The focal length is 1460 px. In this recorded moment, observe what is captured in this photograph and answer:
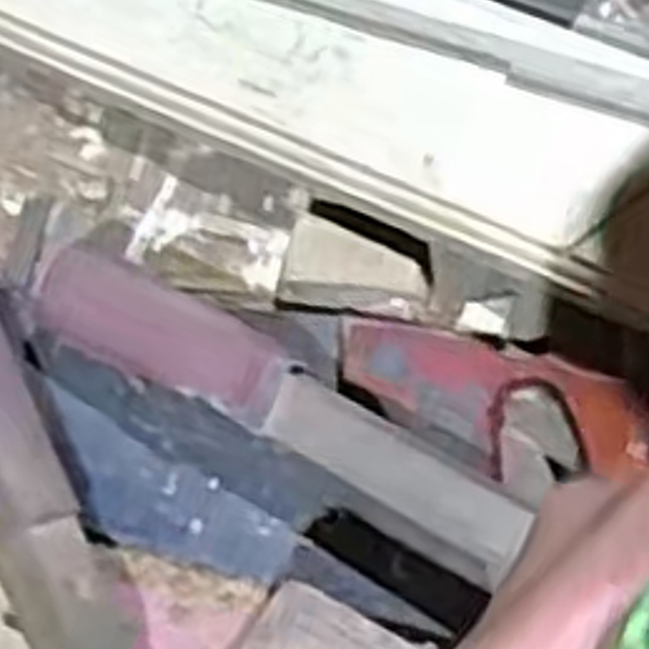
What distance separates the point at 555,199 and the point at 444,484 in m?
0.126

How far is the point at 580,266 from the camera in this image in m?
0.566

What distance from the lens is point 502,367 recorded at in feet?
1.897

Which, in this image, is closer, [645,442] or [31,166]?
[645,442]

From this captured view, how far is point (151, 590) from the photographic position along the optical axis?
591 mm

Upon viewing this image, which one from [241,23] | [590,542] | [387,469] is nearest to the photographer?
[590,542]

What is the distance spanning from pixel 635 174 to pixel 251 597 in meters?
0.223

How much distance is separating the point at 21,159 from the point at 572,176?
0.245 m

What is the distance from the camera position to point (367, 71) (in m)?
0.605

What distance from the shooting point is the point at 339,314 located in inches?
23.77

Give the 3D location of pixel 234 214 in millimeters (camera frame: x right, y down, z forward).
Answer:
(-39, -48, 636)

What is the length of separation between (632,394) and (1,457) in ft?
0.782

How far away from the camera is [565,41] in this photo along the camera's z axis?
59.4 centimetres

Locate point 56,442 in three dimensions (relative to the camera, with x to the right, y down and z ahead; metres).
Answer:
(-0.104, 0.045, 0.590)

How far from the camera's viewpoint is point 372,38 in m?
0.606

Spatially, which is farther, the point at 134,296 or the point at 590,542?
the point at 134,296

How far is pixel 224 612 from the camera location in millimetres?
581

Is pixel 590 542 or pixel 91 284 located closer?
pixel 590 542

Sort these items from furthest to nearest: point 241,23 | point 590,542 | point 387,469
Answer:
point 241,23 → point 387,469 → point 590,542

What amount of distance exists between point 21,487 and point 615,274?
237 mm

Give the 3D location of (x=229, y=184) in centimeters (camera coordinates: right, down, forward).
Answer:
(-4.1, -6.1, 63.9)

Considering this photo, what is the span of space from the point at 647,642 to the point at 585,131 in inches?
16.62

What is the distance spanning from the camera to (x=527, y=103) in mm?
585
